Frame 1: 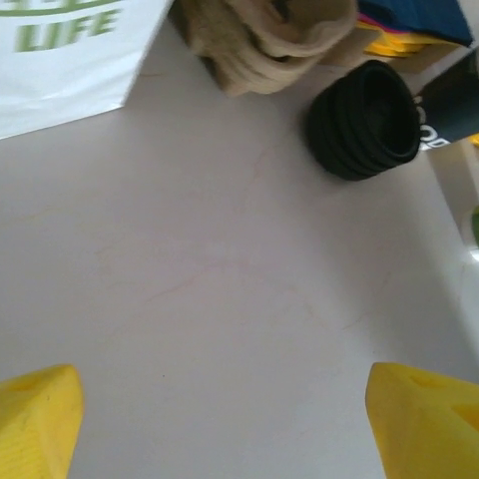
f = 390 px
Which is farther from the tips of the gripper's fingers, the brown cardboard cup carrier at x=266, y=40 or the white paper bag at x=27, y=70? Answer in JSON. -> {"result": "brown cardboard cup carrier"}
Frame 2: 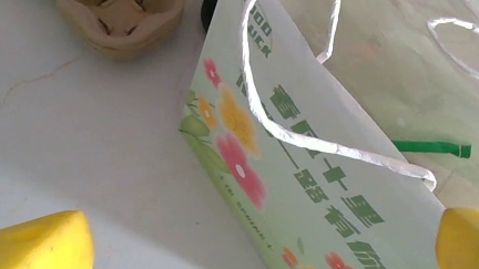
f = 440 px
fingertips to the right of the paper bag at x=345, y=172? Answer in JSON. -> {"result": false}
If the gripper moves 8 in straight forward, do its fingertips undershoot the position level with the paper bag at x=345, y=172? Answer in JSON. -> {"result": false}
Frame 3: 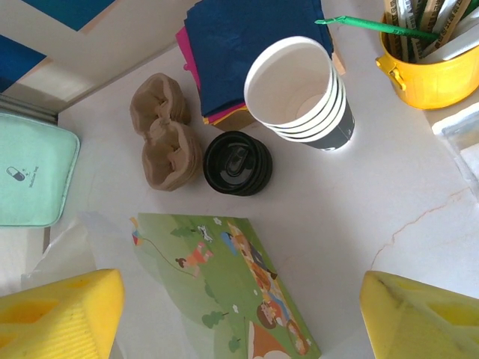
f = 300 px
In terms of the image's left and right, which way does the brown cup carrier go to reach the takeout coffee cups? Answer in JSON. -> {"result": "right"}
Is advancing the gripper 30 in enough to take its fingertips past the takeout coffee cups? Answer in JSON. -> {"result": true}
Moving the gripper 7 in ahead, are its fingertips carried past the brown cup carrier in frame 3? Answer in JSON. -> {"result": false}
